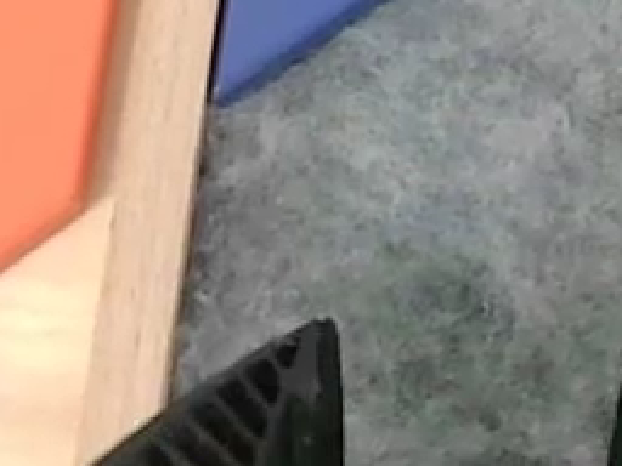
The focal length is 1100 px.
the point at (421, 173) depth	16.9cm
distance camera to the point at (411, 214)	16.8cm
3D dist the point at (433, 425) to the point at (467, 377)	0.9cm
